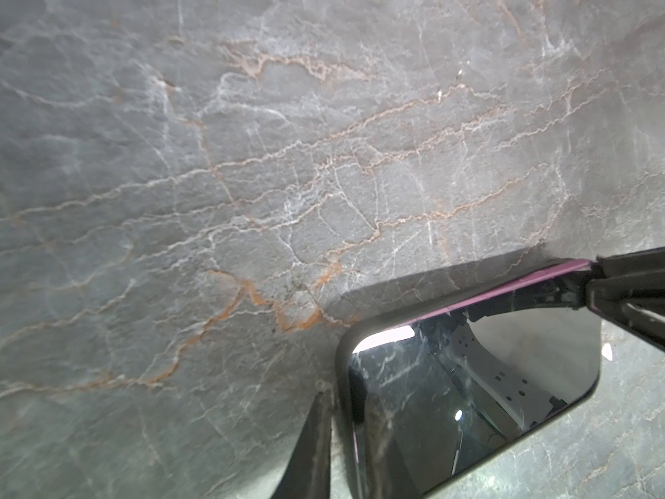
Q: How far away does point 303,326 sit from the point where this was shot in centimetres? No need to be exact.
A: 10 cm
Q: depth of point 519,372
(in centimetres) No need to be exact.
A: 13 cm
Q: How much distance separates the camera from point 476,132 in centimetres? No need to be exact.
A: 12 cm
Q: what is distance between point 476,132 and point 303,326
(in centimetres) No need to be exact.
A: 11 cm
Q: Between point 576,48 and point 519,372, what's the distance in centimetres? No need to be exact.
A: 17 cm
Q: In this photo, does point 37,421 lie less than 20 cm from the point the shot was taken from? Yes or no?
A: Yes
